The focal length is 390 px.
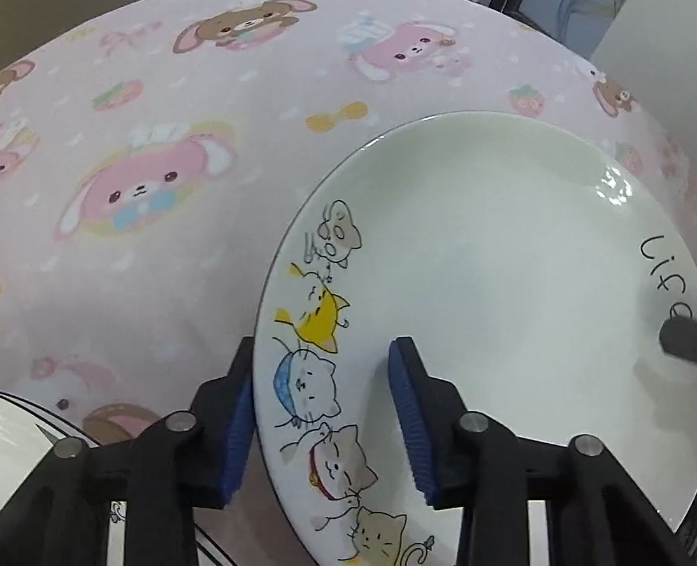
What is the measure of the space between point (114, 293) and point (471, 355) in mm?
140

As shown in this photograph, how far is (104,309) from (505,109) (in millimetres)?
227

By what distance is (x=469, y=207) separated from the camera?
0.509 feet

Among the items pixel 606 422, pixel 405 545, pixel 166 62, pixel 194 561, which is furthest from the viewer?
pixel 166 62

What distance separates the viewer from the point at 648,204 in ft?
0.481

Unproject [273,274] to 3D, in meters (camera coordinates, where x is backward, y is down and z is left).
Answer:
(-0.111, -0.002, 0.022)

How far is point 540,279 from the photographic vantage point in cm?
15.5

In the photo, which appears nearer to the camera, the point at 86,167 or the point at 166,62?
the point at 86,167

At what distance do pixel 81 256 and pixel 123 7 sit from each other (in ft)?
0.697

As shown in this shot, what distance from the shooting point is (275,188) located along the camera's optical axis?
159mm

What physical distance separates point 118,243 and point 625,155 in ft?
0.969

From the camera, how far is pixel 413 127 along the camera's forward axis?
0.138m

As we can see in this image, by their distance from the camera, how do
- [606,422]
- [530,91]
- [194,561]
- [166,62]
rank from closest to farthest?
[194,561] → [606,422] → [166,62] → [530,91]

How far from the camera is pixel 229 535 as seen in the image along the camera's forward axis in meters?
0.109

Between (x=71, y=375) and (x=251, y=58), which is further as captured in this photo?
(x=251, y=58)

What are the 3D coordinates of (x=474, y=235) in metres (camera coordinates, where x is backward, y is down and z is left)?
(-0.155, -0.019, -0.052)

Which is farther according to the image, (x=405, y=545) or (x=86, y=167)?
(x=86, y=167)

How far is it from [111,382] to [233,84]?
0.156 metres

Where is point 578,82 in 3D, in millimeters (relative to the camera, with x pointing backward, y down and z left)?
(-224, -142, -173)

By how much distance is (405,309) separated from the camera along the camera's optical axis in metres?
0.142

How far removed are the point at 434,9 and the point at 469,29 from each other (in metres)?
0.031

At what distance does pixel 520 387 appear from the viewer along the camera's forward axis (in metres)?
0.140

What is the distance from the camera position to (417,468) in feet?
0.266
